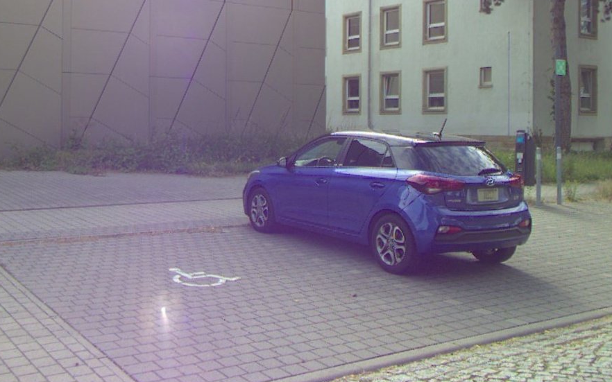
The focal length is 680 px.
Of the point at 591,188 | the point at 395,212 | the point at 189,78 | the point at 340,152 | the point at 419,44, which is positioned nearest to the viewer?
the point at 395,212

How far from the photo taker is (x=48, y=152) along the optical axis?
17352mm

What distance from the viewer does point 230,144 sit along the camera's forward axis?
744 inches

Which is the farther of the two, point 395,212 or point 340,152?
point 340,152

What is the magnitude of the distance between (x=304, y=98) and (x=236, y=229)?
14736 mm

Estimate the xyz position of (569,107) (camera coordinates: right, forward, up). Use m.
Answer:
(11.92, 33.91, 3.85)

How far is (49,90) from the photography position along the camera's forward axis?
17.9 metres

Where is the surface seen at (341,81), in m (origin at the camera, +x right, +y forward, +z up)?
(1.99, 40.70, 6.23)

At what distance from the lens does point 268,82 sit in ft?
74.5

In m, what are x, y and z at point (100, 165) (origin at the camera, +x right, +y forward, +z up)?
(-5.06, 16.41, 0.57)

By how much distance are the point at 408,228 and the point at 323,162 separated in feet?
4.99

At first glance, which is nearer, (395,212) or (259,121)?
(395,212)

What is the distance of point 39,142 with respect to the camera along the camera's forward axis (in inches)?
655

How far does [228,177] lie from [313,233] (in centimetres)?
637

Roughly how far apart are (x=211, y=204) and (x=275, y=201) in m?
2.35

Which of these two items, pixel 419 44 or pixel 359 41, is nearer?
pixel 419 44

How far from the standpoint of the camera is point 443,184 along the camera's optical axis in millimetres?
7571

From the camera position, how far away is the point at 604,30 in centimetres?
3539

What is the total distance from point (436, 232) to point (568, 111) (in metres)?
28.7

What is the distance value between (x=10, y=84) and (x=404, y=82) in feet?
78.5

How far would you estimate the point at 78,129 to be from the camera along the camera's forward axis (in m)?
18.4

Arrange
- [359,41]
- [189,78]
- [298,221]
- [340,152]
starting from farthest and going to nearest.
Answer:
[359,41], [189,78], [298,221], [340,152]

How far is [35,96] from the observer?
17.6 m
